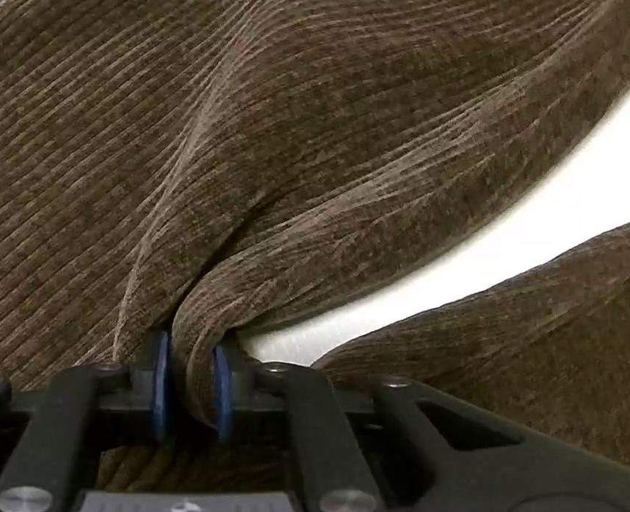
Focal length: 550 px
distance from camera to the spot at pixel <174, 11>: 17 centimeters.
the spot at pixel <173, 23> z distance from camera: 17 centimeters.
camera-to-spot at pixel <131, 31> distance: 16 centimeters.
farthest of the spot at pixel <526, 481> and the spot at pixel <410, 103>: The spot at pixel <410, 103>.
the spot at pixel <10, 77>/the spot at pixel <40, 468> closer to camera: The spot at pixel <40, 468>.
